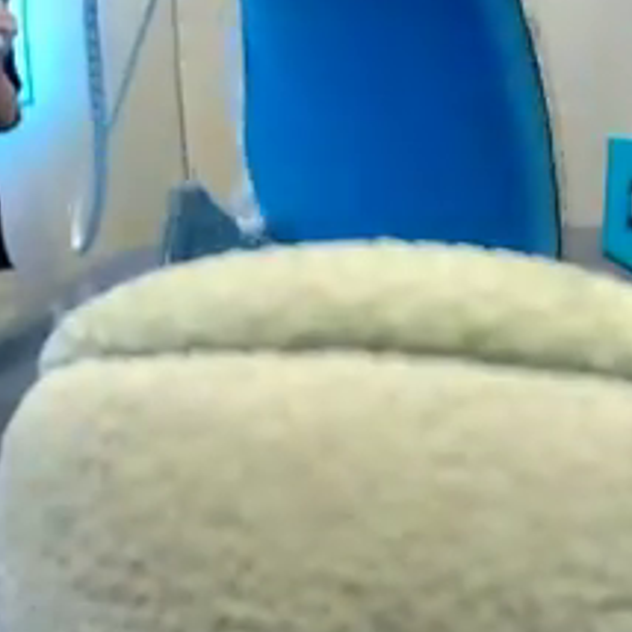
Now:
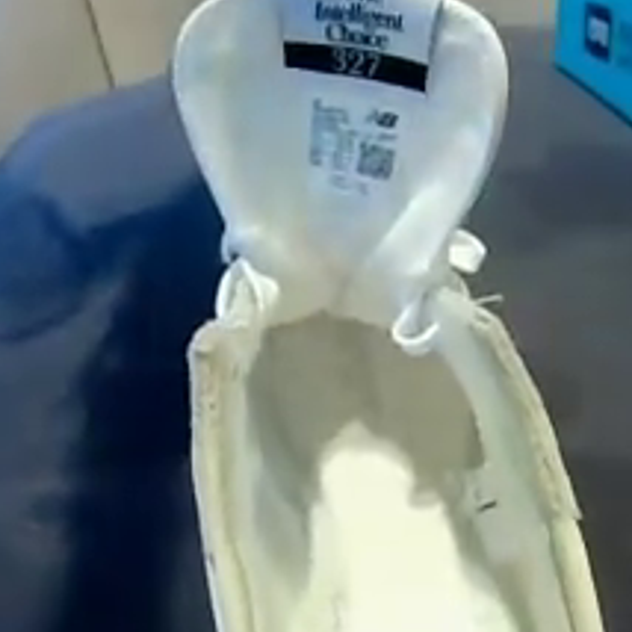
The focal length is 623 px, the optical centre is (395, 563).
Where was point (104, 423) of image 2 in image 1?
hidden
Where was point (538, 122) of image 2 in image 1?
hidden
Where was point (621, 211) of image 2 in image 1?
out of view
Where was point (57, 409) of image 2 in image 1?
hidden
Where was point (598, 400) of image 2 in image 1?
hidden
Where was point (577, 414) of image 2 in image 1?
hidden
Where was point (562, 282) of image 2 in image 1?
hidden
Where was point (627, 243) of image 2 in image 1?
out of view
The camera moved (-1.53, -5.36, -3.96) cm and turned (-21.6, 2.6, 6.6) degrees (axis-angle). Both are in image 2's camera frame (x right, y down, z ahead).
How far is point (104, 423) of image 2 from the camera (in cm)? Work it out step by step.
In image 1: hidden, so can't triangulate
Estimated depth: about 26.4 cm
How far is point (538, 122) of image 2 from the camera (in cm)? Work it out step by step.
In image 1: hidden, so can't triangulate
Estimated depth: about 40.1 cm
